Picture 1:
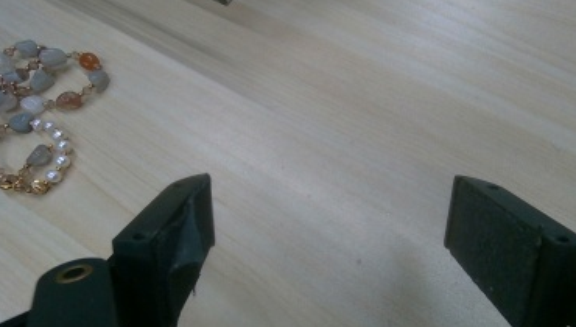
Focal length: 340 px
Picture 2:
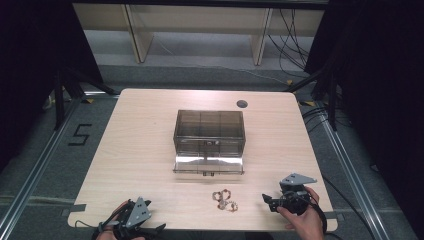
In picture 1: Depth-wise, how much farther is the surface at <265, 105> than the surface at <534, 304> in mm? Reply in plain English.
Behind the surface at <534, 304>, at a greater camera distance, sits the surface at <265, 105>, by 92 mm.

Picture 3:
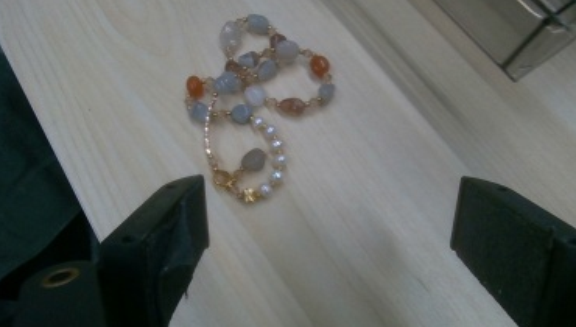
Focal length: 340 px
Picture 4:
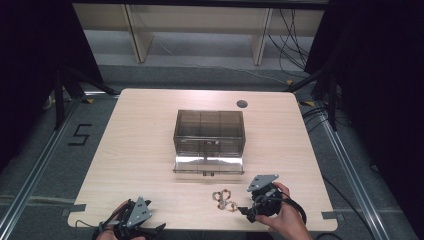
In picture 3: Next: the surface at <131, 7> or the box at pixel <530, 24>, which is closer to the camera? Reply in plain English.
Of the surface at <131, 7> and the box at pixel <530, 24>, the camera is closer to the box at pixel <530, 24>.

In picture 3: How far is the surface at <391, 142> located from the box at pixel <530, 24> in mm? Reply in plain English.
Measured point to point, the surface at <391, 142> and the box at pixel <530, 24> are 63 mm apart.

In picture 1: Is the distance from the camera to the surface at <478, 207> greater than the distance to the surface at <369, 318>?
no

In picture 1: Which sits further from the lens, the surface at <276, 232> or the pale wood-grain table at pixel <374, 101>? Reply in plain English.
Between the pale wood-grain table at pixel <374, 101> and the surface at <276, 232>, the one lying at greater depth is the pale wood-grain table at pixel <374, 101>.

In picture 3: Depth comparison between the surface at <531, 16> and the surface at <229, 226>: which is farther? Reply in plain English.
Comparing the surface at <229, 226> and the surface at <531, 16>, the more distant object is the surface at <229, 226>.

